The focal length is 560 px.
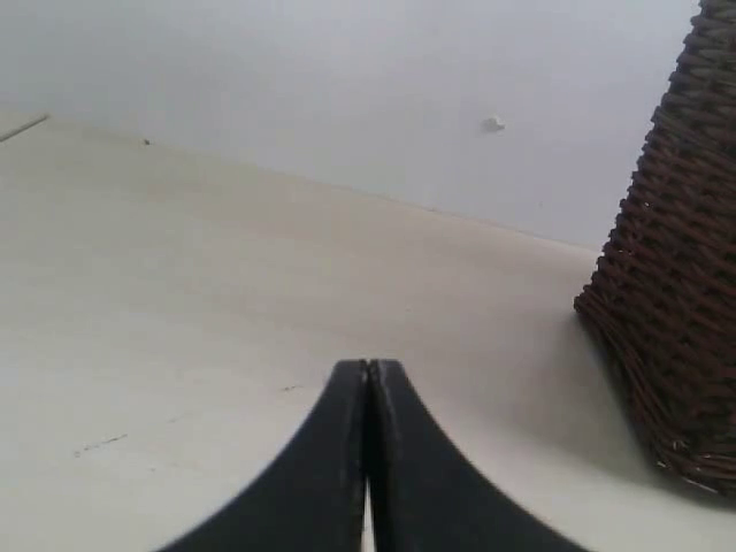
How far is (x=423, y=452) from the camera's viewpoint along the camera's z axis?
0.080 meters

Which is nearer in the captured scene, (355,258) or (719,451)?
(719,451)

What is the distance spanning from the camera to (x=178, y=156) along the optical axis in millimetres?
666

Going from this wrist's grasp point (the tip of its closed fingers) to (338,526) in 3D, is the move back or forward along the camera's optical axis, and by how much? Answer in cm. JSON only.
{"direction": "back", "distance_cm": 5.7}

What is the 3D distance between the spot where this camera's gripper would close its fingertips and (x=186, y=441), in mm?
248

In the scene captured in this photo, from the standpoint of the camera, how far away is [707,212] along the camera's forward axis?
378 mm

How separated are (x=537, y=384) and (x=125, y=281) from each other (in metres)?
0.333

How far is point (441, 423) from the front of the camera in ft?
1.274

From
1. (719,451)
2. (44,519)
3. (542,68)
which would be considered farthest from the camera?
(542,68)

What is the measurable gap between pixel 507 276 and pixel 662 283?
0.605ft

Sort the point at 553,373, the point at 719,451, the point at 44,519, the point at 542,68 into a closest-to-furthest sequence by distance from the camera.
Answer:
the point at 44,519
the point at 719,451
the point at 553,373
the point at 542,68

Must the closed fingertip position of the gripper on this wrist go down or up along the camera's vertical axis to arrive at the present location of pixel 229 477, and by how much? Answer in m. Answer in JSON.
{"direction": "down", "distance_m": 0.094}

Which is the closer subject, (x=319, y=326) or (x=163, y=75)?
(x=319, y=326)

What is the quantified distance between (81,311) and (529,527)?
40.6 centimetres

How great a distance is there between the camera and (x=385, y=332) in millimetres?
463

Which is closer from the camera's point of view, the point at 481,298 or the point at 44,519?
the point at 44,519

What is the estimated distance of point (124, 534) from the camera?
0.277 meters

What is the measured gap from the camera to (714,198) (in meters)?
0.371

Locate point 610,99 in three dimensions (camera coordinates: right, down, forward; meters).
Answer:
(0.266, -0.164, 0.621)

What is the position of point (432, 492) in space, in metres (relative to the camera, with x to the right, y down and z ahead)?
(0.008, 0.030, 0.070)

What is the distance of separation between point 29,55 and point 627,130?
0.677 m

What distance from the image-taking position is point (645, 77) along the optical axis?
60.6cm

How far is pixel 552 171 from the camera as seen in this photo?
66.7 cm

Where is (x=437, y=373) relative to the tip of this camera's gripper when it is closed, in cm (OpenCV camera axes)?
(5.3, 6.2, 31.5)

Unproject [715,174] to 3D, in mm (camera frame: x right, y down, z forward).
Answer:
(227, -50, 371)

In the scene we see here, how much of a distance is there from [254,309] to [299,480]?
1.263ft

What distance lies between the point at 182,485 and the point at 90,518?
4.5 cm
